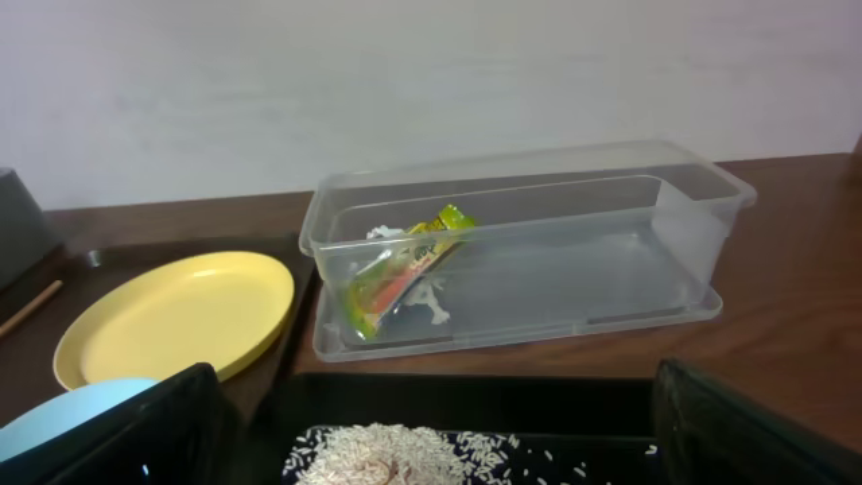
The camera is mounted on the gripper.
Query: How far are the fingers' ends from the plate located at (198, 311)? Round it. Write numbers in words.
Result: Thirty-seven centimetres
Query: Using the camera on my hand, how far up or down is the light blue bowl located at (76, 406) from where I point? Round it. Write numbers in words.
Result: Thirteen centimetres down
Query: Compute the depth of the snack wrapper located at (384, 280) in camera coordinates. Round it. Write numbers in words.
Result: Thirty-three centimetres
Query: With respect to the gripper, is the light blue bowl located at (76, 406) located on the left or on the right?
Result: Left
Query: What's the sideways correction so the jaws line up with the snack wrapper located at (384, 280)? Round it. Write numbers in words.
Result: Three centimetres left
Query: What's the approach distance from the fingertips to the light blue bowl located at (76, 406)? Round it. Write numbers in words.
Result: Twelve centimetres
